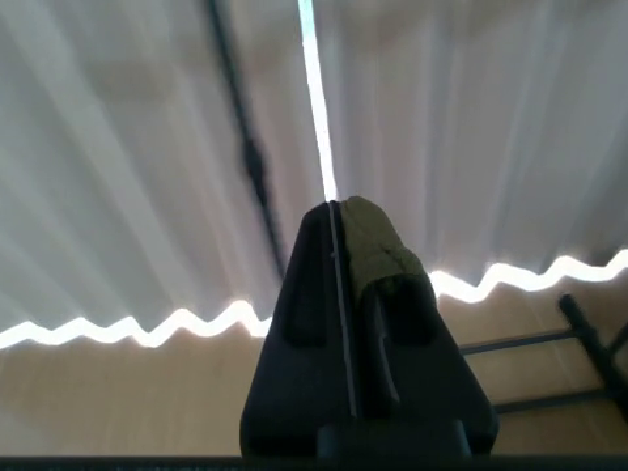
Check which of the surface at column 100, row 393 and the surface at column 144, row 170 is farther from the camera.

Of the surface at column 100, row 393 and the surface at column 144, row 170, the one sitting further away is the surface at column 100, row 393.

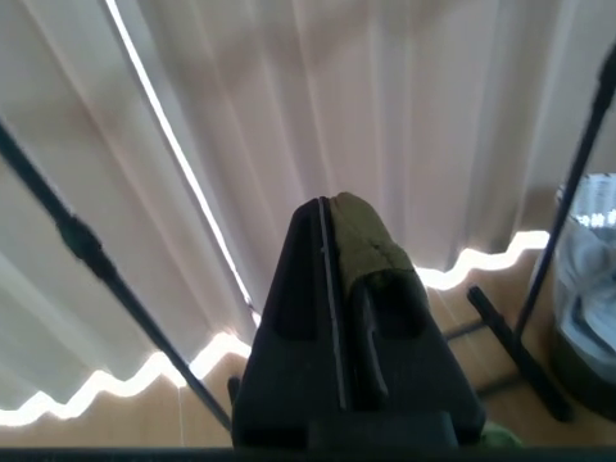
Check which of the surface at column 136, row 116 and the surface at column 406, row 162 is farther from the camera.

Of the surface at column 136, row 116 and the surface at column 406, row 162, the one sitting further away is the surface at column 406, row 162.

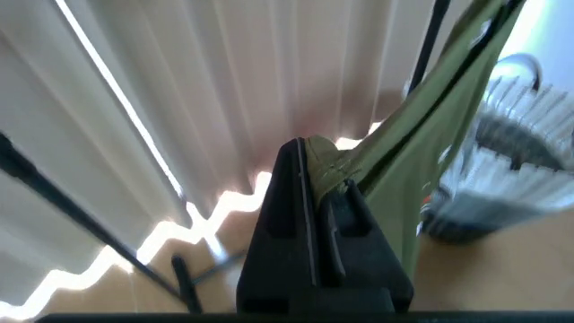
Check which of the surface at column 258, row 111 and the surface at column 102, row 21 is farther from the camera.

Of the surface at column 258, row 111 and the surface at column 102, row 21, the one sitting further away is the surface at column 258, row 111.

